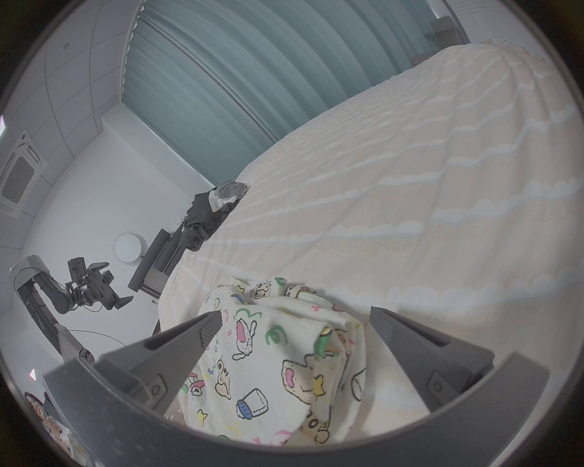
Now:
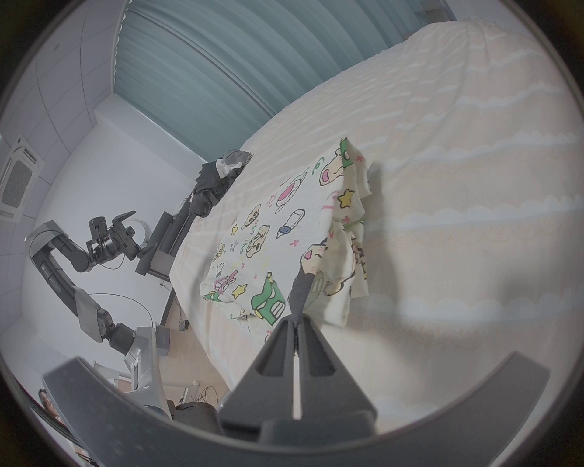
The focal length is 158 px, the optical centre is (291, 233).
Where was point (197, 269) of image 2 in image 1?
[180, 320]
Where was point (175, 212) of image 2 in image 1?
[172, 229]
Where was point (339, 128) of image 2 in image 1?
[347, 185]
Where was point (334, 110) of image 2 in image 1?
[340, 151]
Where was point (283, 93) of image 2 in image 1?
[286, 119]
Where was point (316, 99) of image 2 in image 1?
[319, 130]
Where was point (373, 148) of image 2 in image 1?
[395, 242]
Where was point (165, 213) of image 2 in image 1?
[162, 231]
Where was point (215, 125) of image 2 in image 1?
[217, 146]
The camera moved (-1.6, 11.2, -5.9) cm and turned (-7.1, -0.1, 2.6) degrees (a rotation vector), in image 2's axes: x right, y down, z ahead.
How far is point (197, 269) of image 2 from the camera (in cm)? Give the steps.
Same point in image 1: (180, 320)
Lens distortion: too large to triangulate
Estimated depth ≈ 47.8 cm
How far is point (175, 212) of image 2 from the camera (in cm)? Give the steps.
Same point in image 1: (172, 229)
Lens distortion: too large to triangulate
Estimated depth ≈ 225.8 cm
